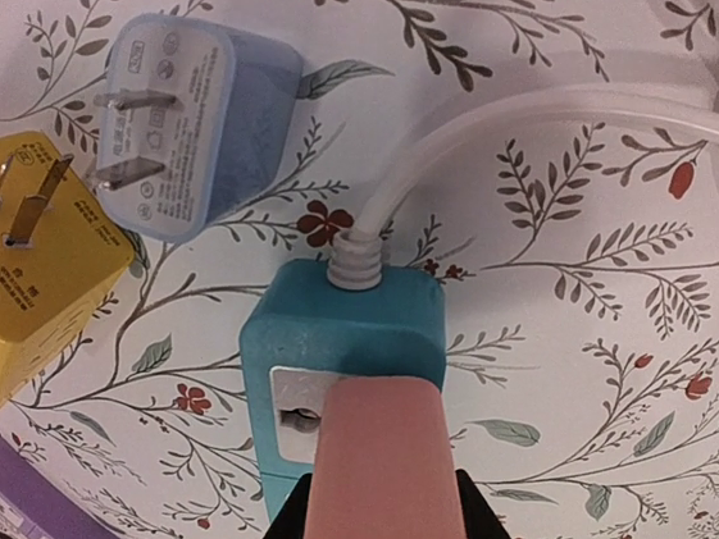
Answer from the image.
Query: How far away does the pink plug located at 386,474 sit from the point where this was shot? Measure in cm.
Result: About 7.1 cm from the camera.
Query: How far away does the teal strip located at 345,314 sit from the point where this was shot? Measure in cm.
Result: About 9.8 cm from the camera.
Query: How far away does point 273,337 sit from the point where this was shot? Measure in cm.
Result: About 9.9 cm from the camera.
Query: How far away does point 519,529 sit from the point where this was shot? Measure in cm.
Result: About 16.1 cm from the camera.
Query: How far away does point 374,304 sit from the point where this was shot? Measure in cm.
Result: About 10.1 cm from the camera.
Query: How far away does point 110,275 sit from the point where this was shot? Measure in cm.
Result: About 11.5 cm from the camera.
